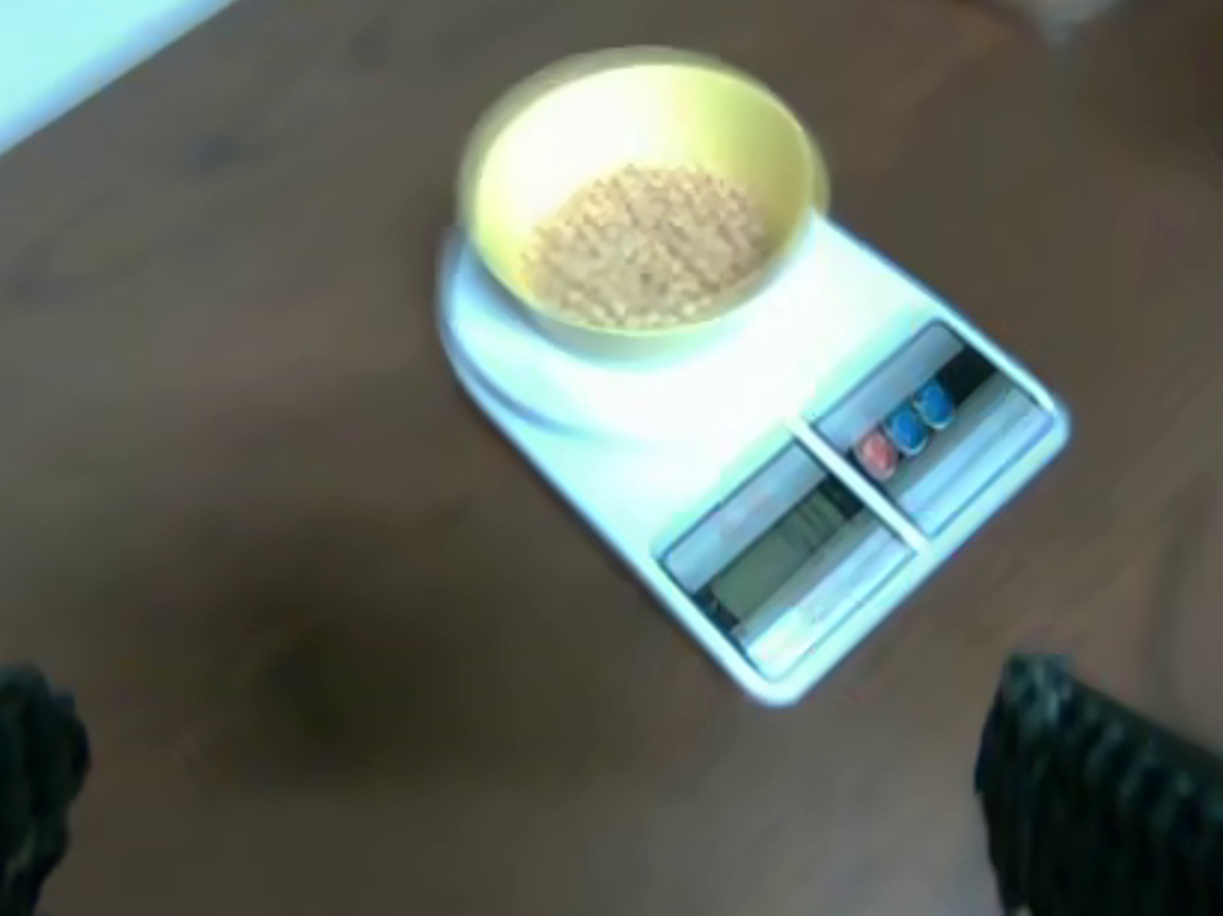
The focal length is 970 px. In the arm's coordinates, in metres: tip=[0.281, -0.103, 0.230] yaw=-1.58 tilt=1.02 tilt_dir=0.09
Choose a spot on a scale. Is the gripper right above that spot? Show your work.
Scale: pixel (784, 465)
Where the gripper would land: (648, 895)
Error right in the picture ≈ 0.054 m
Error up in the picture ≈ 0.131 m
Picture right, in the arm's axes = (cos(yaw), sin(yaw)) = (cos(-1.58), sin(-1.58)) = (-0.009, -1.000)
Picture up, in the arm's axes = (-sin(yaw), cos(yaw)) = (1.000, -0.009)
Move = error right · picture right + error up · picture up = 0.054 · (-0.009, -1.000) + 0.131 · (1.000, -0.009) = (0.131, -0.055) m
Target = tip + move = (0.281, -0.103) + (0.131, -0.055) = (0.412, -0.158) m
Distance to move = √(0.131² + (-0.055)²) = 0.142 m
Lined up (within 0.02 m)? 0.142 ≥ 0.02, so no
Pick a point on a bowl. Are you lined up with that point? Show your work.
Bowl: pixel (626, 108)
Where the gripper would land: (648, 895)
Error right in the picture ≈ 0.009 m (as if seen from straight overhead; perspective puts the point's pixel left of the landing spot)
Error up in the picture ≈ 0.260 m
Picture right, in the arm's axes = (cos(yaw), sin(yaw)) = (cos(-1.58), sin(-1.58)) = (-0.009, -1.000)
Picture up, in the arm's axes = (-sin(yaw), cos(yaw)) = (1.000, -0.009)
Move = error right · picture right + error up · picture up = 0.009 · (-0.009, -1.000) + 0.260 · (1.000, -0.009) = (0.260, -0.011) m
Target = tip + move = (0.281, -0.103) + (0.260, -0.011) = (0.541, -0.114) m
Distance to move = √(0.260² + (-0.011)²) = 0.260 m
Lined up (within 0.02 m)? 0.260 ≥ 0.02, so no
